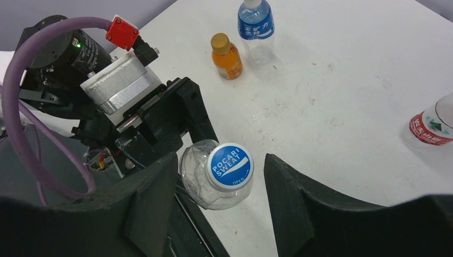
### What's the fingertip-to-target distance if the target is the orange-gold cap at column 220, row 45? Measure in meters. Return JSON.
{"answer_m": 0.392}

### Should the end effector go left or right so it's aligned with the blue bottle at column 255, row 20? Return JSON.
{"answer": "right"}

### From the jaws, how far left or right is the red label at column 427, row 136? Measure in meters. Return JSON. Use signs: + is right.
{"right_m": 0.353}

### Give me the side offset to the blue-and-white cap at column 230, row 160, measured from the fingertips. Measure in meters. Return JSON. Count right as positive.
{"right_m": 0.006}

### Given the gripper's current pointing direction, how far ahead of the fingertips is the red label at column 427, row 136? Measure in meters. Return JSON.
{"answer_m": 0.160}

